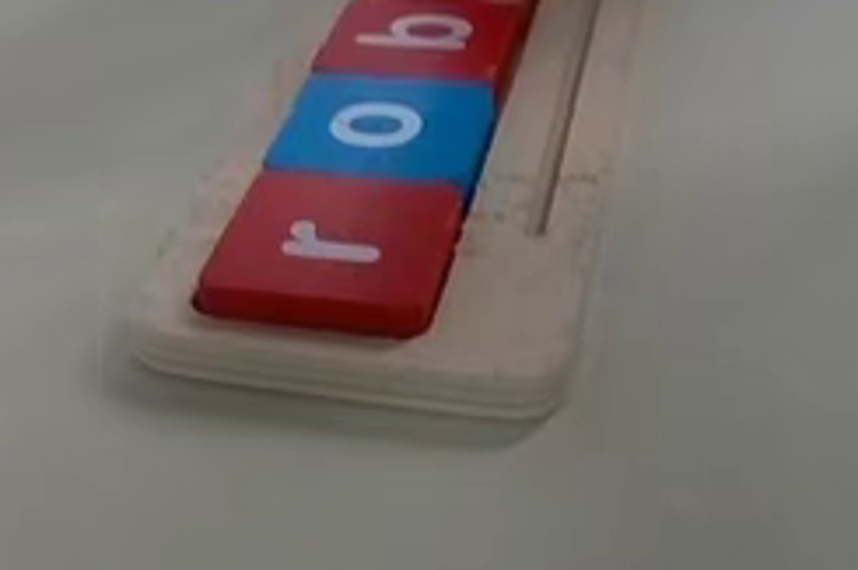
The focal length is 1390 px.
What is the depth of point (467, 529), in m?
0.175
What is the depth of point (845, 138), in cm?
23.7
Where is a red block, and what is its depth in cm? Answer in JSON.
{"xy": [341, 257], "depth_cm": 20.2}
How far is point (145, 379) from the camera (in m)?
0.206
